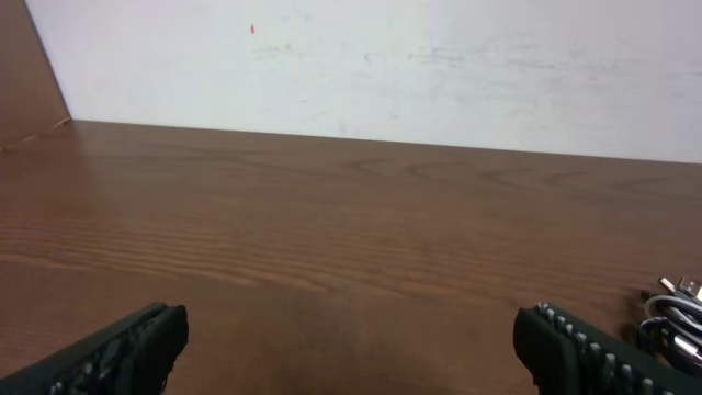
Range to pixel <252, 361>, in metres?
0.259 m or so.
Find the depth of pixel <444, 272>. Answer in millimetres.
That's 348 mm.
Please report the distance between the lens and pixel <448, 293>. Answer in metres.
Around 0.324 m.
